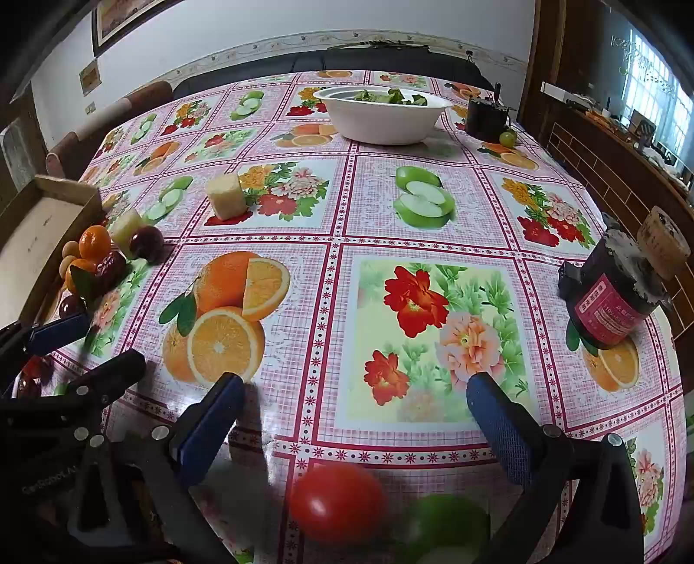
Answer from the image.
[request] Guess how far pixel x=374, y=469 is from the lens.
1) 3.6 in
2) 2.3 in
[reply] 1
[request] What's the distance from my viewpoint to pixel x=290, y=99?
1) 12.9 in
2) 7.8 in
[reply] 1
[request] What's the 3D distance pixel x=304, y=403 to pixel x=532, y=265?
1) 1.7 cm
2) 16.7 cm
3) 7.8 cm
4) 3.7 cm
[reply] 2
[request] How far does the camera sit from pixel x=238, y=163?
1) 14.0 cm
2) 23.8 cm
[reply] 2
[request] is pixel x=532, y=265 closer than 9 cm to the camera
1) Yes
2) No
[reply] 2
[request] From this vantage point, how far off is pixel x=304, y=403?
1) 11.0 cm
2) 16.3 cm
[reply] 1
